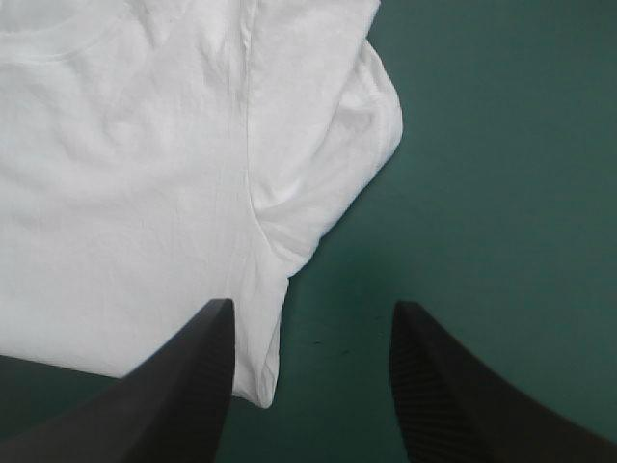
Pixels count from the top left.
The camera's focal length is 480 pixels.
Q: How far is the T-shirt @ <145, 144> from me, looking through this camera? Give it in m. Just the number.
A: 0.331
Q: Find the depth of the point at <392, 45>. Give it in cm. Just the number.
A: 32.7
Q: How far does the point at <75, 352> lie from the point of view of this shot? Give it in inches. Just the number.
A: 12.9
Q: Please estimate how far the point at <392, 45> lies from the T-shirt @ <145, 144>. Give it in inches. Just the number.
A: 7.2
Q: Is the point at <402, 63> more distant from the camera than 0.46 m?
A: No.
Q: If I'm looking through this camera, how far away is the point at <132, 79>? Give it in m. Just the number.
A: 0.336
